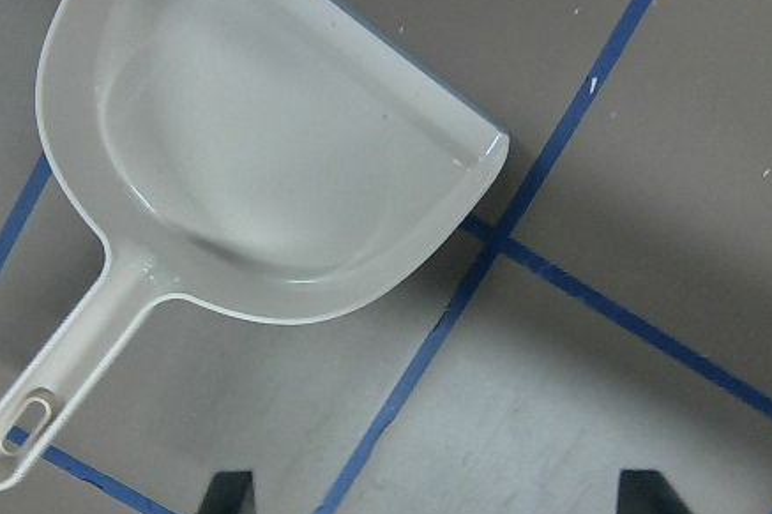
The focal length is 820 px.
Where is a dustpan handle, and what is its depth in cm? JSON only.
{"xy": [92, 334], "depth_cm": 43.7}
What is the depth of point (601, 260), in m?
0.492
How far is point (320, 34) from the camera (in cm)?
45.5
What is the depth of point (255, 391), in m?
0.490
